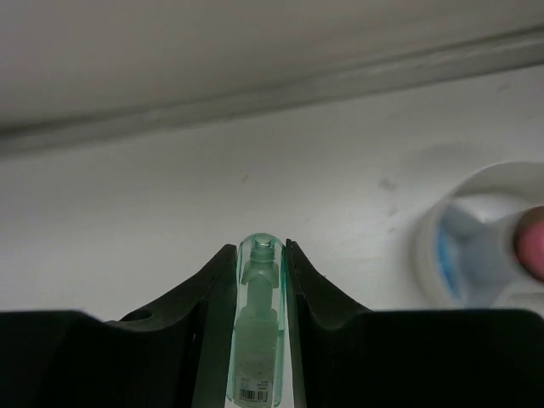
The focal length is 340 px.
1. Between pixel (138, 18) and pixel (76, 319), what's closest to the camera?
pixel (76, 319)
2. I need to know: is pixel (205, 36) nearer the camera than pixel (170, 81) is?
Yes.
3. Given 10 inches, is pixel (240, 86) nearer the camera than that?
No.
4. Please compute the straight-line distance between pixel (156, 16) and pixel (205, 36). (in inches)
2.1
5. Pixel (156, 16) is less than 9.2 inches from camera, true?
No.
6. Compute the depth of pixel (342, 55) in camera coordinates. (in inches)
16.1
